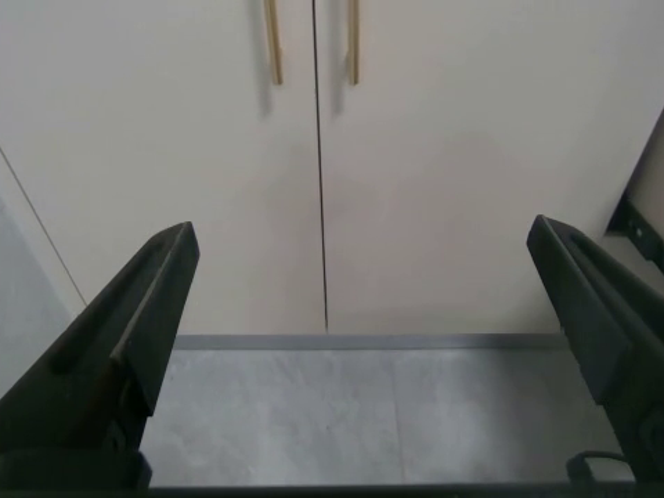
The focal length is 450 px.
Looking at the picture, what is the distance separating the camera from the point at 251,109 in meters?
0.522

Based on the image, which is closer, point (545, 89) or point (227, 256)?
point (545, 89)

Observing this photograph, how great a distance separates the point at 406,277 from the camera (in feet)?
2.278

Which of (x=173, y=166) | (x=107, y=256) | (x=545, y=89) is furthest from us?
(x=107, y=256)

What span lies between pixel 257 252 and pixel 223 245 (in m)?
0.051

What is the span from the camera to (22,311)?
636mm

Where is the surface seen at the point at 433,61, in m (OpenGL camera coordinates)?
(0.109, 0.201, -0.485)

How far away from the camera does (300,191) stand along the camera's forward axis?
59.5 cm

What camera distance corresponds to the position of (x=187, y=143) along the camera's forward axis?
1.804ft

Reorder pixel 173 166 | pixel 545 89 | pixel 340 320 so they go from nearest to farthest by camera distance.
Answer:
pixel 545 89 → pixel 173 166 → pixel 340 320

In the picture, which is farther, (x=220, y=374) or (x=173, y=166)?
(x=220, y=374)

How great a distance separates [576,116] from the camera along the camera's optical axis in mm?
524

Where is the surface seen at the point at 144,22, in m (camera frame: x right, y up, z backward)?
(-0.194, 0.234, -0.463)

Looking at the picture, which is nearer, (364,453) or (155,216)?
(155,216)

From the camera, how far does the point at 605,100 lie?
51.0cm

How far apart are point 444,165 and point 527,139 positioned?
102 millimetres

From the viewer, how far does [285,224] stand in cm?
63.0

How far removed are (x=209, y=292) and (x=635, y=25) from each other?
2.110 feet

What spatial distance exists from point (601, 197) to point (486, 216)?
0.493ft

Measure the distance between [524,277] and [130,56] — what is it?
608 mm

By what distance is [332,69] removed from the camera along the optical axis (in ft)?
1.616

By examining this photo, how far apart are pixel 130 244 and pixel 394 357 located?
0.516 m

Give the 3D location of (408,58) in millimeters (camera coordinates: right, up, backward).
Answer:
(81, 203, -483)
